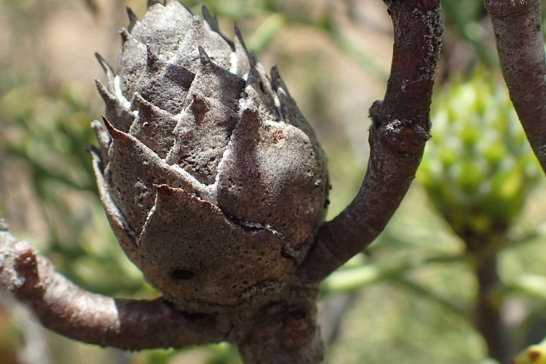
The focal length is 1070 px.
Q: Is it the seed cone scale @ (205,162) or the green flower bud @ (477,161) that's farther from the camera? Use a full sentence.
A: Given the seed cone scale @ (205,162) and the green flower bud @ (477,161), the farther one from the lens is the green flower bud.
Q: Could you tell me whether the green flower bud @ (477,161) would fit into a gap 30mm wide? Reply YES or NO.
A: YES.
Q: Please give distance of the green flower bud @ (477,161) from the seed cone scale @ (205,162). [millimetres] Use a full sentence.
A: The Euclidean distance from the green flower bud @ (477,161) to the seed cone scale @ (205,162) measures 52mm.
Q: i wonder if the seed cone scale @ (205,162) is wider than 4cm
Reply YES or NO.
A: NO.
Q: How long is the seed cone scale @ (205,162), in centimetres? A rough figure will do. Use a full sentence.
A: The real-world length of the seed cone scale @ (205,162) comes to approximately 2cm.
